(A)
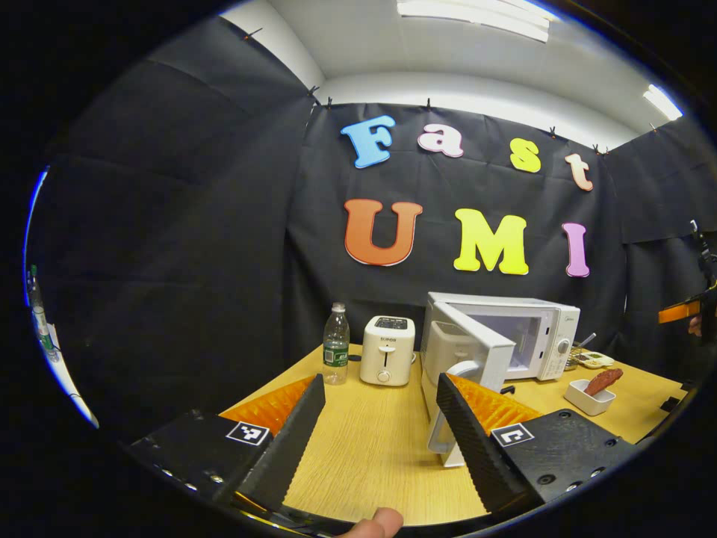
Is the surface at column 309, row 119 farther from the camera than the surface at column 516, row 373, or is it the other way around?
I think the surface at column 309, row 119.
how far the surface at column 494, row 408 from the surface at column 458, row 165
approx 108.2 centimeters
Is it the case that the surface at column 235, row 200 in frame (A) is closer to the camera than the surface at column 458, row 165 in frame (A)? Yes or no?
Yes.
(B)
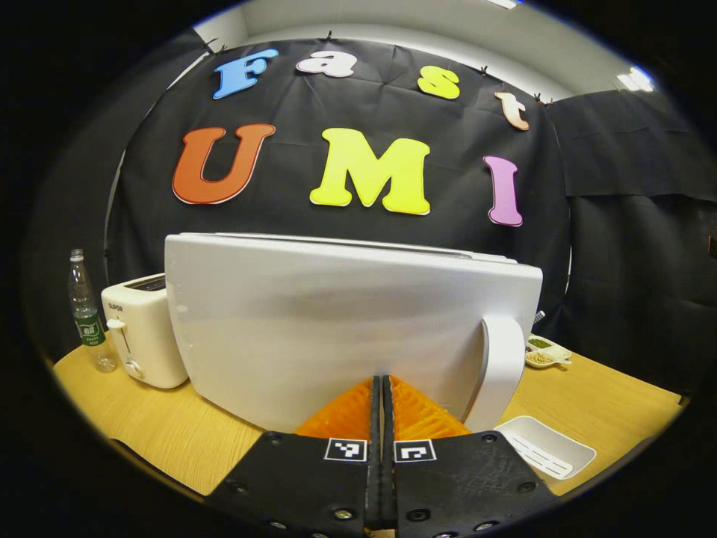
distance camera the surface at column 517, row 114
Approximately 66.2 centimeters.
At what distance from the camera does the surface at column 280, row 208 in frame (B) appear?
Depth: 57.7 centimeters.
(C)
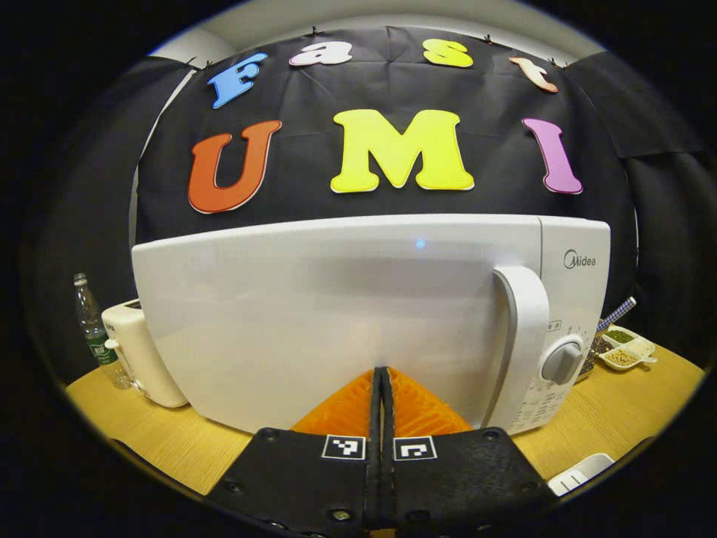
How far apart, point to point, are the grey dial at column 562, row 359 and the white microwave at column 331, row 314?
Roughly 16.8 centimeters in a straight line.
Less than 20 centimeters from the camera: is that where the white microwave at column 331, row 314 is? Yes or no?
Yes.
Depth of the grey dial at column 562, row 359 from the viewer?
The grey dial at column 562, row 359 sits about 11.3 centimeters away.
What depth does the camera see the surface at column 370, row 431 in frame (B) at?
Somewhere near 7.8 centimeters.
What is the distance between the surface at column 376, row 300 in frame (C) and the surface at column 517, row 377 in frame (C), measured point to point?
I'd say 9.5 centimeters.
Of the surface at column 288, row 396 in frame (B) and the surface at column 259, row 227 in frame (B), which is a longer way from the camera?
Farther: the surface at column 259, row 227 in frame (B)
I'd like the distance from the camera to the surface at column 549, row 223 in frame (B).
The depth is 68.3 centimeters.
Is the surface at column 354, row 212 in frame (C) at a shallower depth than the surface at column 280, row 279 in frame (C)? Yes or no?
No.
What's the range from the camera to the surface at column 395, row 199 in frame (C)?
50.2 centimeters, roughly.
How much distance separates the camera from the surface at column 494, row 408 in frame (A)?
It's 8.7 centimeters away.
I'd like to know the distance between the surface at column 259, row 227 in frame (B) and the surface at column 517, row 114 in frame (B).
Roughly 115.3 centimeters.
